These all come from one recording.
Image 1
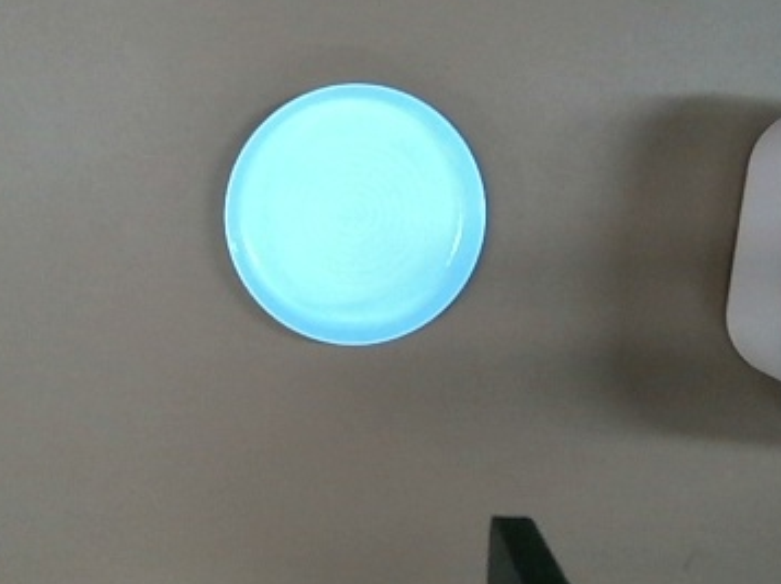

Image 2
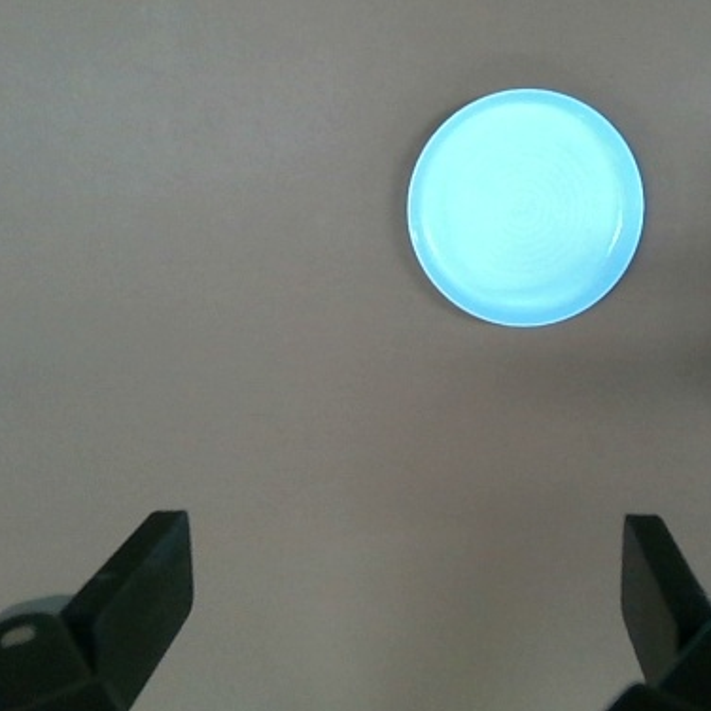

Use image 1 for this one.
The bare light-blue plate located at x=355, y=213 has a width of 19 cm.
